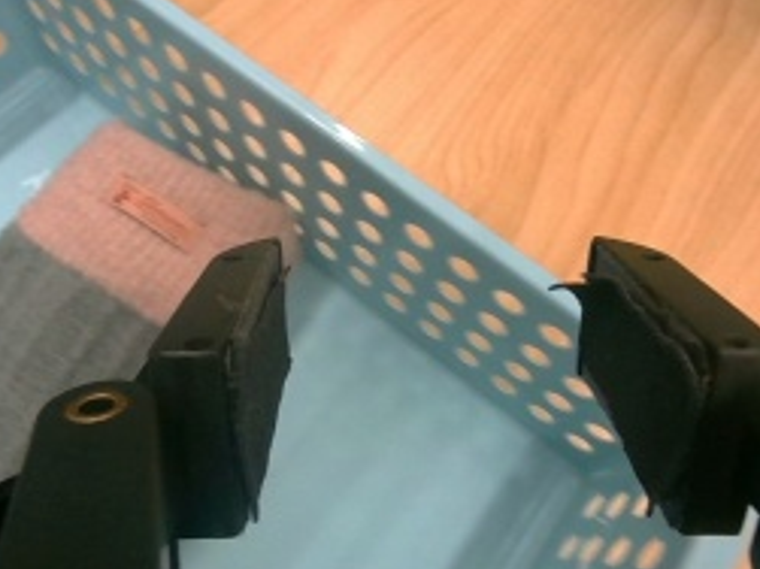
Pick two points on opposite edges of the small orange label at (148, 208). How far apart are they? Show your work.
Real size ≈ 3.0 cm
Endpoints: (115, 187), (194, 238)
Apparent size = sqrt((194 - 115)^2 + (238 - 187)^2) = 94 px
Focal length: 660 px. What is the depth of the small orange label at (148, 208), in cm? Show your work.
Distance from the camera = focal length * real size / apparent size = 660 * 3.0 / 94 = 21.1 cm
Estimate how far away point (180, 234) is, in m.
0.207
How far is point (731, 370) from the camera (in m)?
0.074
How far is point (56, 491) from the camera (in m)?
0.060
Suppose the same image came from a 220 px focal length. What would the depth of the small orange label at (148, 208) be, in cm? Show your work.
Distance from the camera = focal length * real size / apparent size = 220 * 3.0 / 94 = 7.0 cm
